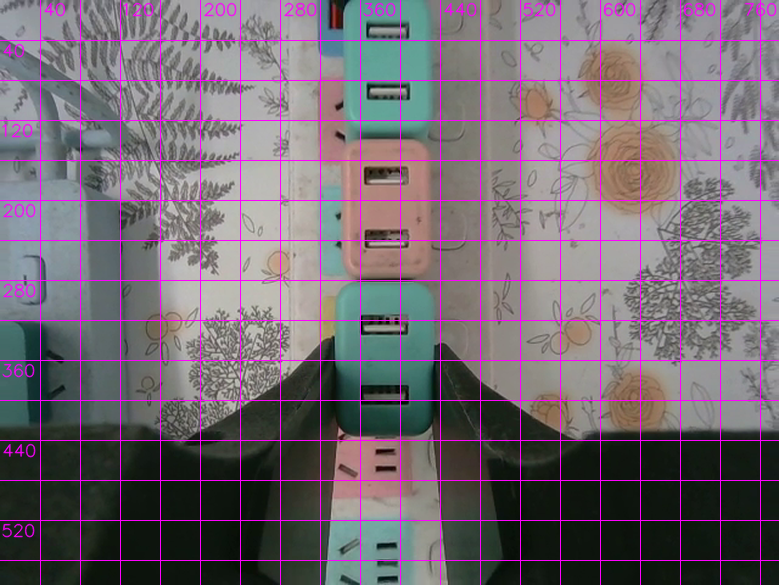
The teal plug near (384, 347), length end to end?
4.1 centimeters
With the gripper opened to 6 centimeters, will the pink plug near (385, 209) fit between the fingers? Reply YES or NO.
YES
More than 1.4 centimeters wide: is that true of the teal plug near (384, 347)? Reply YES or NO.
YES
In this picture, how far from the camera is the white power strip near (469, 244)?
18.2 centimeters
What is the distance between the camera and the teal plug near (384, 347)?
12.8 centimeters
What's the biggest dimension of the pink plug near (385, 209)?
3.9 centimeters
